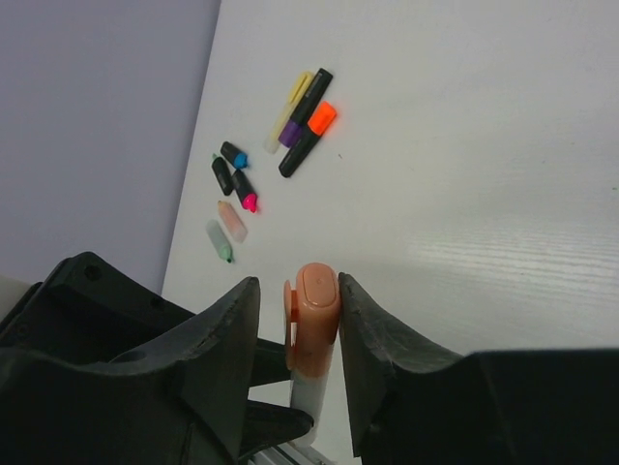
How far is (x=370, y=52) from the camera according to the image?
1.382ft

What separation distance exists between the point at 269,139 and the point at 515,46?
1.029ft

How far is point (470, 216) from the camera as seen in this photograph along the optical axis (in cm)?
29.8

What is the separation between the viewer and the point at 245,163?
571mm

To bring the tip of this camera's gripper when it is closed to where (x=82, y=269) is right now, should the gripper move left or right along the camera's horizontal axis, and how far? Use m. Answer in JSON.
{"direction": "left", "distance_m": 0.096}

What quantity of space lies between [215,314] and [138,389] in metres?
0.056

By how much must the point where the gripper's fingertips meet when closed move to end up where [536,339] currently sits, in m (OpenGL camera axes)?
(0.153, -0.049, -0.099)

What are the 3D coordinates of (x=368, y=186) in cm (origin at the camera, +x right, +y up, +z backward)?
(5.7, 4.9, -38.7)

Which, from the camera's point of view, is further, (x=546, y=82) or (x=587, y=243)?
(x=546, y=82)

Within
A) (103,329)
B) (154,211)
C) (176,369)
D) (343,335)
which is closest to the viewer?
(176,369)

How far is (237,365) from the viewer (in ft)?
0.343

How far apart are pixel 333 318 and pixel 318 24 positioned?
49.2 centimetres

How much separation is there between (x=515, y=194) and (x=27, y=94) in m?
0.710

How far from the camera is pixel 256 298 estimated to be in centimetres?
14.1

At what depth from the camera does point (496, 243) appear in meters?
0.279

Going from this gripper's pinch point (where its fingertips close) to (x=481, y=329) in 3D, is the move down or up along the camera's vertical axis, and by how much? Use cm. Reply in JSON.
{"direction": "down", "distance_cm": 4.9}

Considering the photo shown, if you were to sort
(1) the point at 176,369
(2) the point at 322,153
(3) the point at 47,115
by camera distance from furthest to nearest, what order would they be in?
(3) the point at 47,115
(2) the point at 322,153
(1) the point at 176,369

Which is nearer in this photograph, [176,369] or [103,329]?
[176,369]

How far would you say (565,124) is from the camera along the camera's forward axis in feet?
0.850

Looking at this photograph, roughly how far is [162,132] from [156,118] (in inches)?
1.07

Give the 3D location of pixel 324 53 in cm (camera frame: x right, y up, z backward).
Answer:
(1.7, 23.2, -48.8)

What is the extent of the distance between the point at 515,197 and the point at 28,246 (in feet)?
2.288

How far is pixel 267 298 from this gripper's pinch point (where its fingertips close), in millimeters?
338

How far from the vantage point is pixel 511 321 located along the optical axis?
0.858ft

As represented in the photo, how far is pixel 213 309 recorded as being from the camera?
0.106m

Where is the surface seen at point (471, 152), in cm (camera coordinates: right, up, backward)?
(13.0, 6.7, -30.8)

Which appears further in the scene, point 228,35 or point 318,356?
point 228,35
